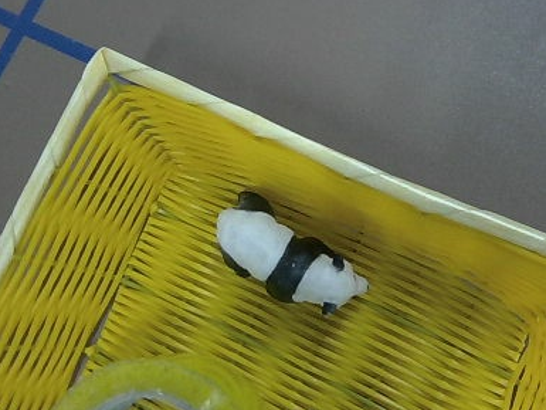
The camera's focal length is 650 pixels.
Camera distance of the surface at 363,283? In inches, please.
Approximately 13.2 inches.
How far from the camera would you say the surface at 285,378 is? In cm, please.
Roughly 35.3 centimeters.
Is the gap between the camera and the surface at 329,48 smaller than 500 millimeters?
Yep
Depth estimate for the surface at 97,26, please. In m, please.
Somewhere near 0.416 meters.
